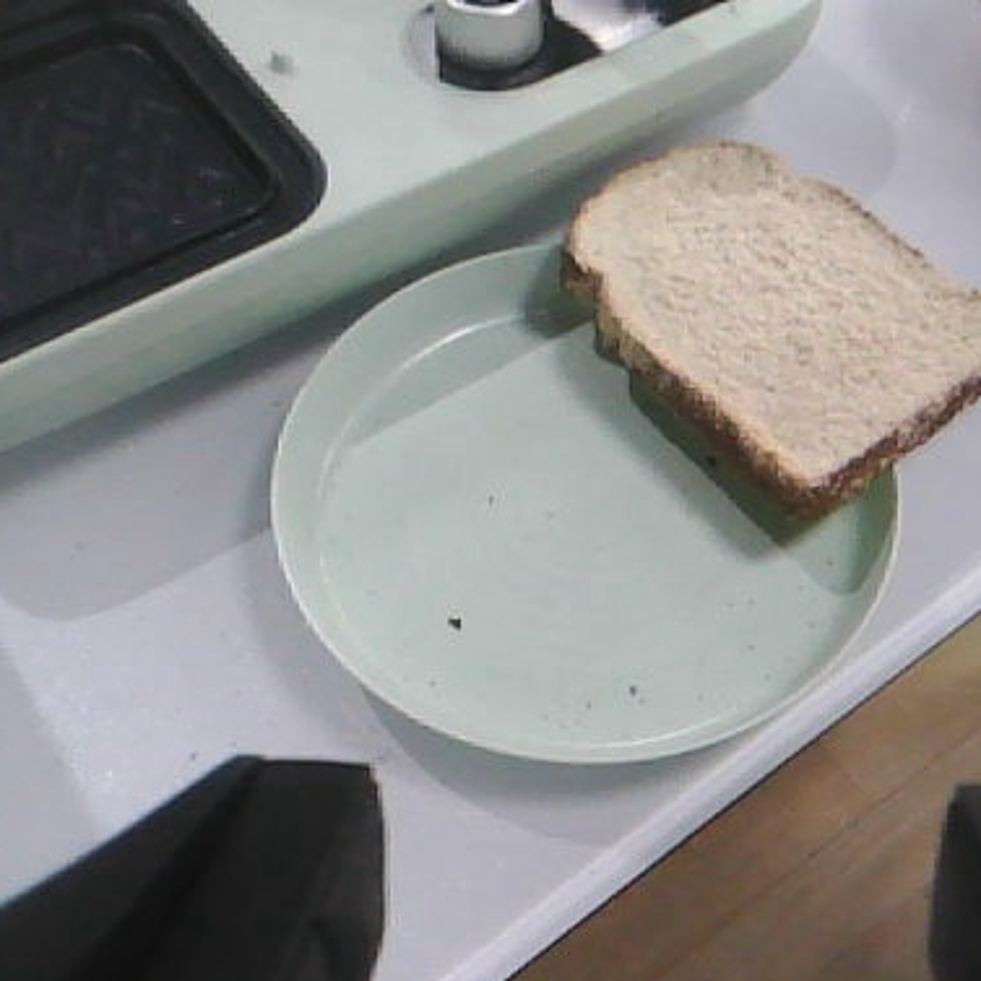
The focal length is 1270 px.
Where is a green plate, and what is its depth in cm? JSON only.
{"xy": [526, 560], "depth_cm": 38.4}
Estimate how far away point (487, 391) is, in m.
0.42
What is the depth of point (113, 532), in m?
0.38
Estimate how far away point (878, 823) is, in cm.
119.9
